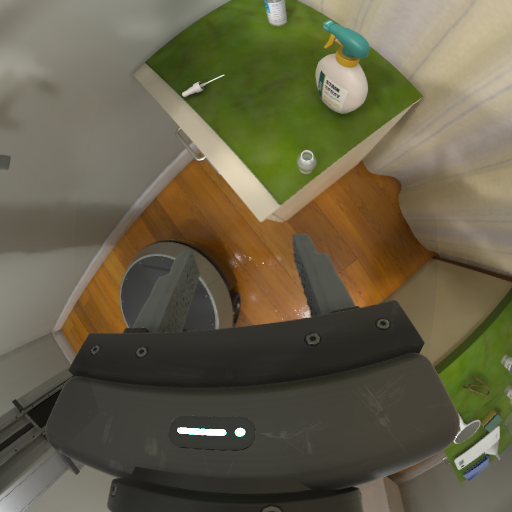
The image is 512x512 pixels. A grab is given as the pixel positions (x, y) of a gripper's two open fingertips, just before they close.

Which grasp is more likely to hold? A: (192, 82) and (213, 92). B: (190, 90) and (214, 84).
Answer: A

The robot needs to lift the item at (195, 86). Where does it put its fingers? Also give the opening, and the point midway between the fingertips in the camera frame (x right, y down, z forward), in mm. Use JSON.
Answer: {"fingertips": [[198, 100], [201, 76]], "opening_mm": 63, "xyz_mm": [-114, -341, 375]}

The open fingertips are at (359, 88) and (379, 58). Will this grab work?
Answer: No

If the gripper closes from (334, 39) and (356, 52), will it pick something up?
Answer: No

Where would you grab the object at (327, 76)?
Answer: [[318, 31], [366, 67]]

